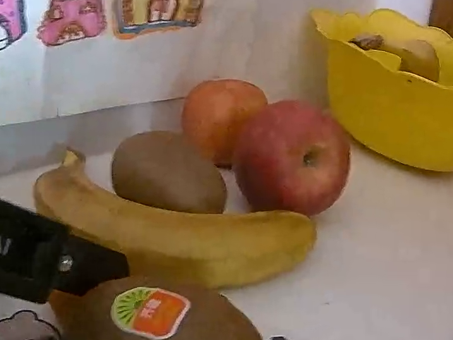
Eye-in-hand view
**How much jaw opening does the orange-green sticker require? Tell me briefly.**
The orange-green sticker: about 19 mm.

